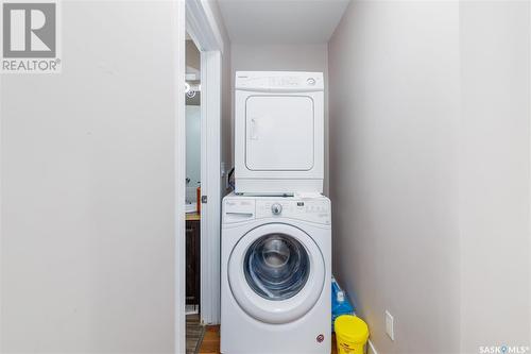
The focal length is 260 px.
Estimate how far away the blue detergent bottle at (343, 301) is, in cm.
184.3
